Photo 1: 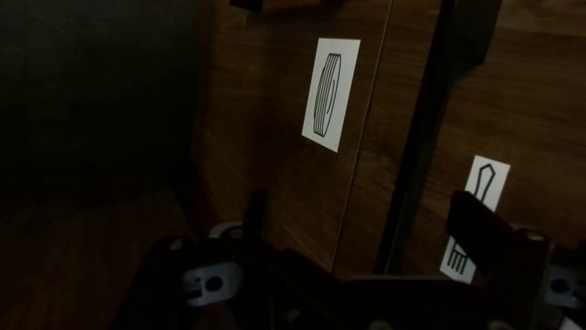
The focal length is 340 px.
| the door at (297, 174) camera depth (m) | 0.351 |
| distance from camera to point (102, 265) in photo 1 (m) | 0.408 |
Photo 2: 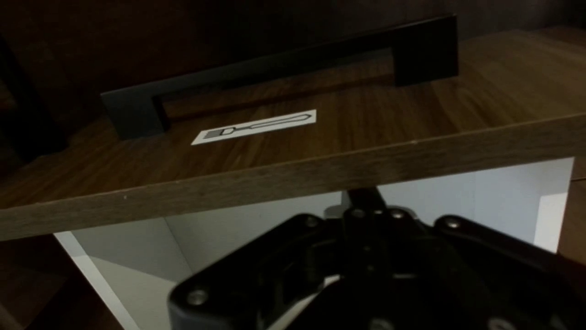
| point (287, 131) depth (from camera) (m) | 0.176 |
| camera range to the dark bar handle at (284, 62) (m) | 0.198 |
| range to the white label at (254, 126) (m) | 0.193 |
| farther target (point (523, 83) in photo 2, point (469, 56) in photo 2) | point (469, 56) in photo 2 |
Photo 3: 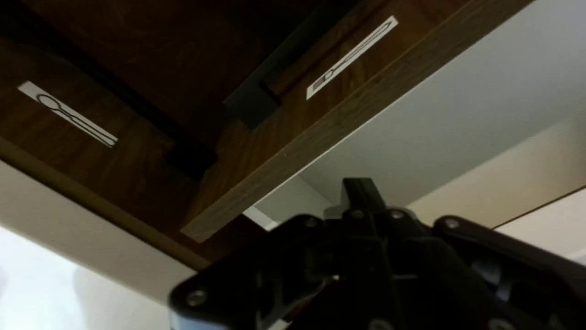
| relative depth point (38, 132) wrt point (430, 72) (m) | 0.079 |
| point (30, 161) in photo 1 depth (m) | 0.699 |
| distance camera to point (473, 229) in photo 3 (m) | 0.118 |
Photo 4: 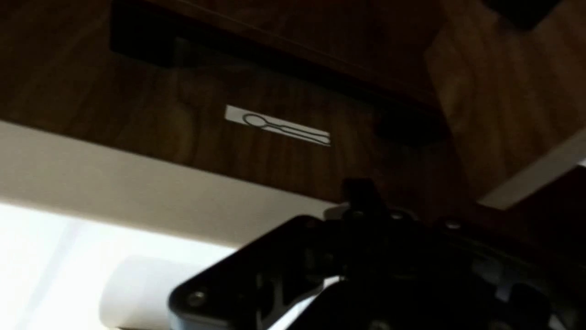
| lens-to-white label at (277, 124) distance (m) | 0.216 |
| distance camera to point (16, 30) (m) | 0.187 |
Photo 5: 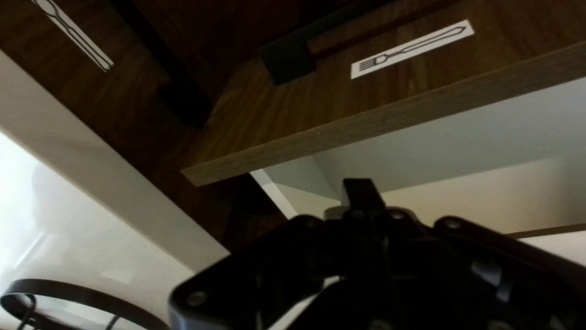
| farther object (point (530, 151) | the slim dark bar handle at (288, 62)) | point (530, 151) |
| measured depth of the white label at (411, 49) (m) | 0.206 |
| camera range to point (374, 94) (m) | 0.193 |
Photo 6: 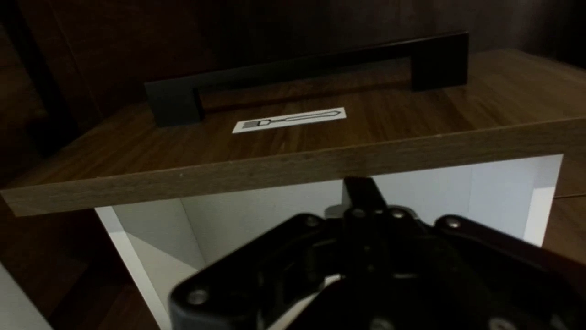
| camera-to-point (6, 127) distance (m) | 0.239 |
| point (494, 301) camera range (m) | 0.075 |
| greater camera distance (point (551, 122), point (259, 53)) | point (259, 53) |
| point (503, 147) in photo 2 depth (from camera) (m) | 0.134 |
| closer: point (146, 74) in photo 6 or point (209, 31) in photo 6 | point (146, 74) in photo 6 |
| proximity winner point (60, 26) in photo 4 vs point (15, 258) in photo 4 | point (15, 258) in photo 4 |
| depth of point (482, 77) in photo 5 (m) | 0.161 |
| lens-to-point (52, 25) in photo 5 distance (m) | 0.222 |
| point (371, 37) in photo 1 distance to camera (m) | 0.258 |
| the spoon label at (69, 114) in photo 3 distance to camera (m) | 0.268 |
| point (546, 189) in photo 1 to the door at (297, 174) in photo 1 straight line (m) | 0.227 |
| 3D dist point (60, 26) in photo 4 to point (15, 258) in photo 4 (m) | 0.134 |
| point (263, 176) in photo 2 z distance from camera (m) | 0.149 |
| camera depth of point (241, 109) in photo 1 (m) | 0.497 |
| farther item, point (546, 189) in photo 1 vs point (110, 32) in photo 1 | point (110, 32) in photo 1 |
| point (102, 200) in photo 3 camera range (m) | 0.259 |
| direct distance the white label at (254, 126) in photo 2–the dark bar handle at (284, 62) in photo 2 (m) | 0.042 |
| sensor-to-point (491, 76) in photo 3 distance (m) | 0.282 |
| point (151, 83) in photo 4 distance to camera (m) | 0.198 |
